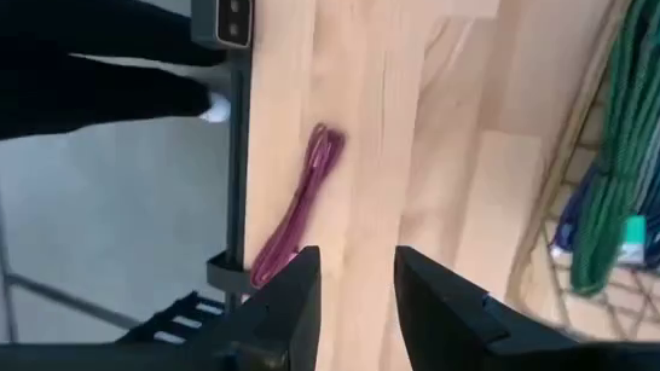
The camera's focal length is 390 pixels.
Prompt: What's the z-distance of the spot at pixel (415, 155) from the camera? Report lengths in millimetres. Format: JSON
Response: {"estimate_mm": 321}

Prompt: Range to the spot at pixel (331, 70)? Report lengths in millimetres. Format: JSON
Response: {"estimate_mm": 329}

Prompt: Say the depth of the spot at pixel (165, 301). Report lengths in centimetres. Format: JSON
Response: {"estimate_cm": 172.3}

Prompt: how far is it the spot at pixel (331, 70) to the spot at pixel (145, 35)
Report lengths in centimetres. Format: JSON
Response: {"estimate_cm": 75.6}

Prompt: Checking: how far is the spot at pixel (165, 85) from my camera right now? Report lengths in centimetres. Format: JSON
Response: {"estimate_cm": 107.4}

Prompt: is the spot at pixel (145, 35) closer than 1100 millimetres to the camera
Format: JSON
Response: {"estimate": true}

